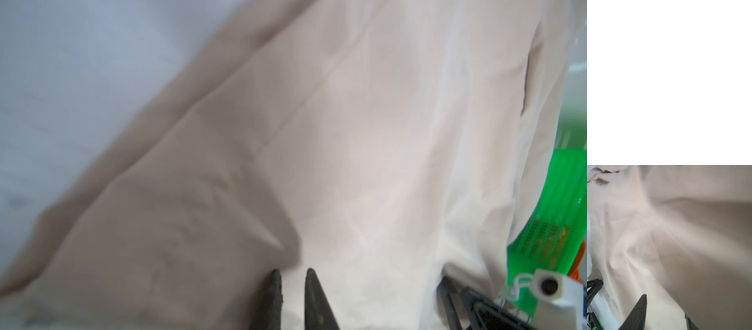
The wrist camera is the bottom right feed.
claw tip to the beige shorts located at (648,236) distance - 2.6in
